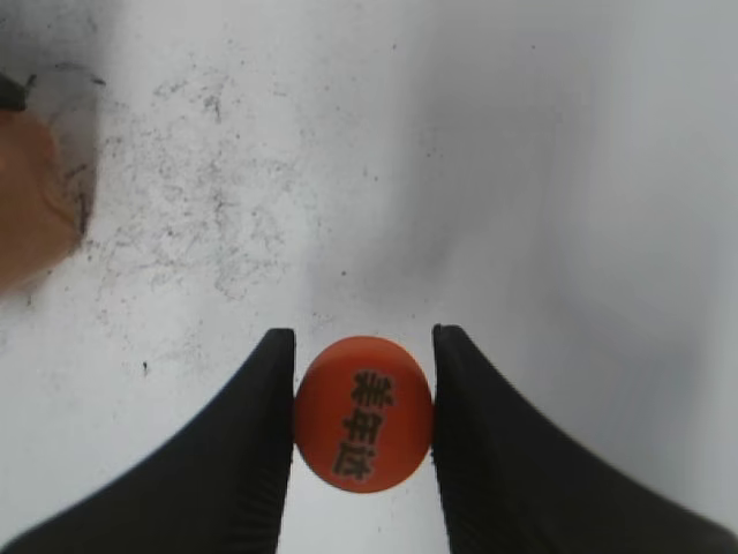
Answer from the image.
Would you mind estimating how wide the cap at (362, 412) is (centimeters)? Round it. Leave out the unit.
3

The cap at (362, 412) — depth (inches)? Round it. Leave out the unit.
4

